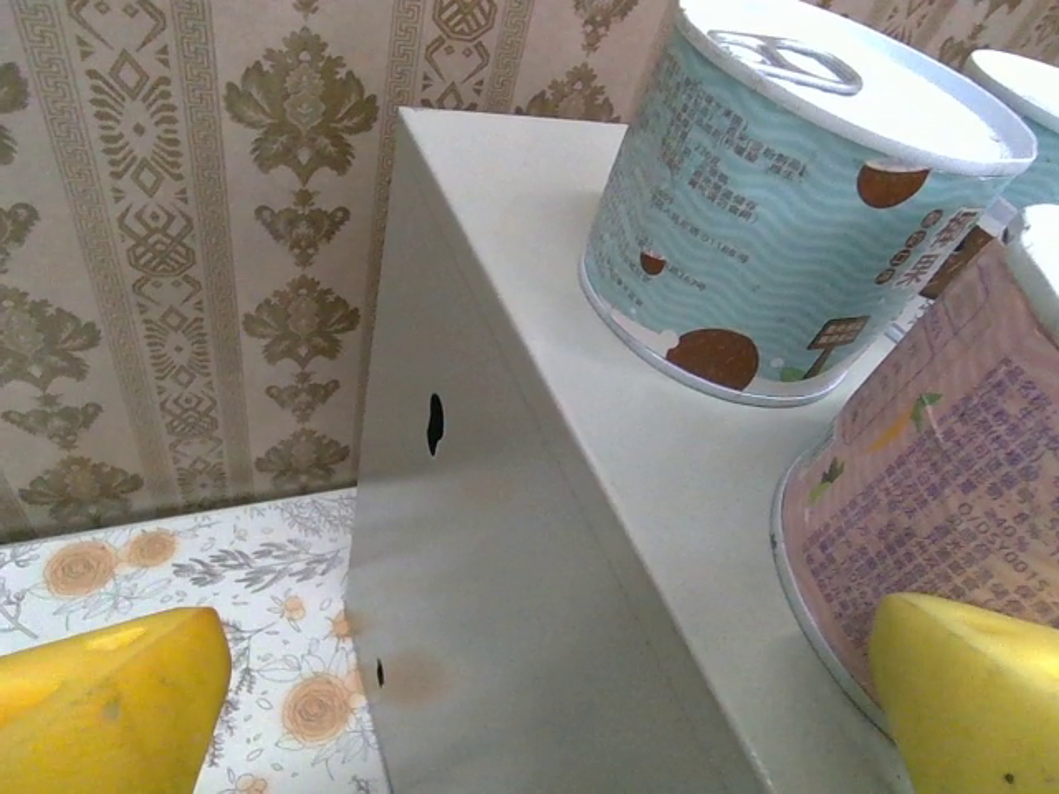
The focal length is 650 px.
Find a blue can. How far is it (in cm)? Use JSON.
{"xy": [795, 199], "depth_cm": 11.3}
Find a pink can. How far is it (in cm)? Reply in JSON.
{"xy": [943, 530], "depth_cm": 8.6}
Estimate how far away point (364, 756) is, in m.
0.386
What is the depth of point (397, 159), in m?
0.205
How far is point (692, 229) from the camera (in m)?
0.126
